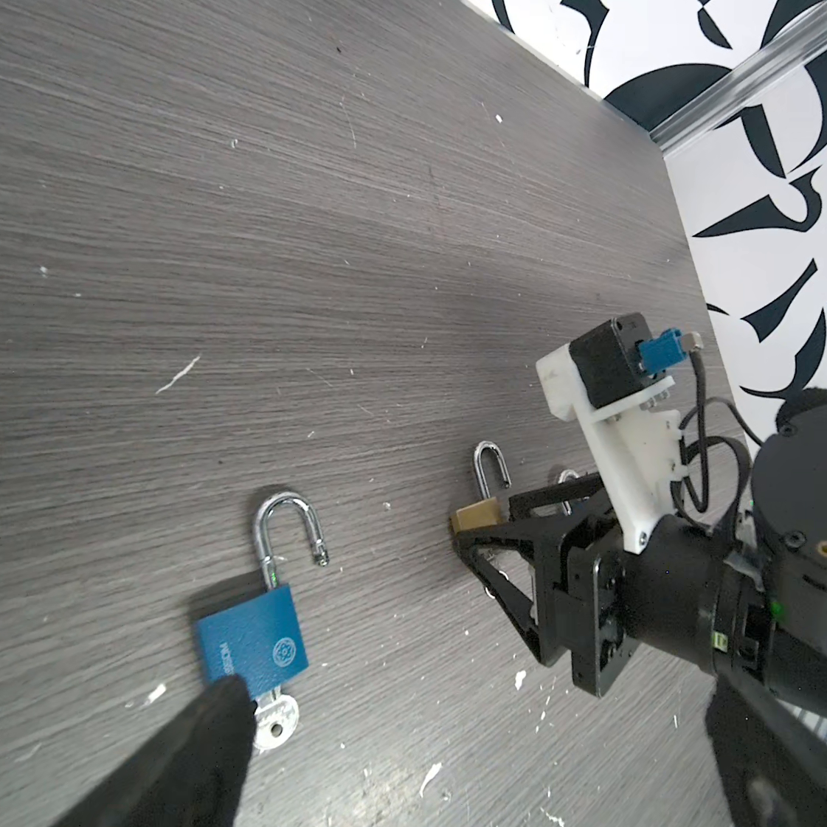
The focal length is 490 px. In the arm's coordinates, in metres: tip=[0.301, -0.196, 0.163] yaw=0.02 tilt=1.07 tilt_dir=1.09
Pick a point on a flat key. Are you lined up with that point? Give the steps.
Flat key: pixel (276, 720)
Going straight down, the gripper lands at: (220, 683)
Offset right in the picture ≈ 0.023 m
Offset up in the picture ≈ -0.013 m
Picture right, in the arm's axes = (cos(yaw), sin(yaw)) = (cos(0.02), sin(0.02)) = (1.000, 0.020)
Picture up, in the arm's axes = (-sin(yaw), cos(yaw)) = (-0.020, 1.000)
Move = offset right × picture right + offset up × picture up = 0.023 × (1.000, 0.020) + (-0.013) × (-0.020, 1.000) = (0.023, -0.013) m
New position = tip + move = (0.301, -0.196) + (0.023, -0.013) = (0.324, -0.209) m
Distance to move = √(0.023² + (-0.013)²) = 0.026 m
Lined up (within 0.02 m)? 0.026 ≥ 0.02, so no
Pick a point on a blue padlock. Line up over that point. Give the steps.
Blue padlock: pixel (254, 640)
Going straight down, the gripper lands at: (220, 683)
Offset right in the picture ≈ 0.005 m
Offset up in the picture ≈ 0.014 m
Picture right, in the arm's axes = (cos(yaw), sin(yaw)) = (cos(0.02), sin(0.02)) = (1.000, 0.020)
Picture up, in the arm's axes = (-sin(yaw), cos(yaw)) = (-0.020, 1.000)
Move = offset right × picture right + offset up × picture up = 0.005 × (1.000, 0.020) + 0.014 × (-0.020, 1.000) = (0.005, 0.014) m
New position = tip + move = (0.301, -0.196) + (0.005, 0.014) = (0.306, -0.182) m
Distance to move = √(0.005² + 0.014²) = 0.015 m
Already lined up (within 0.02 m)? 0.015 < 0.02, so yes
